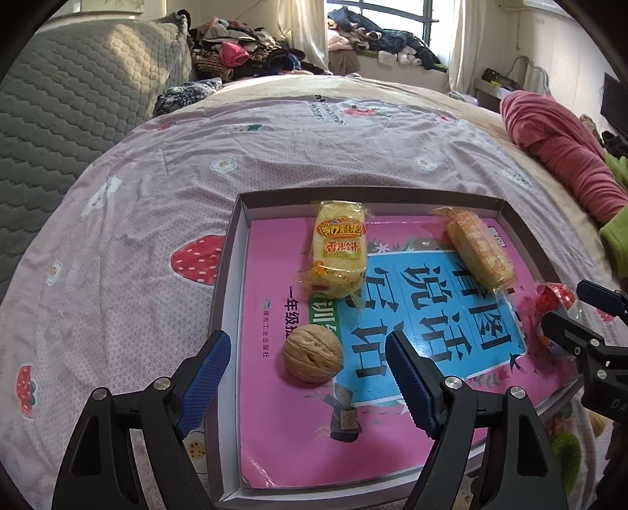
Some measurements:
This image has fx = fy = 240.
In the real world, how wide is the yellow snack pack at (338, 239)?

4 cm

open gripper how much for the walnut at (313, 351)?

3 cm

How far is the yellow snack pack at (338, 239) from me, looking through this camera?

17 cm

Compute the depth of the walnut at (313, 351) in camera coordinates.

12 cm

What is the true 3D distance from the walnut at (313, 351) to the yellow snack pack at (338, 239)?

8 cm

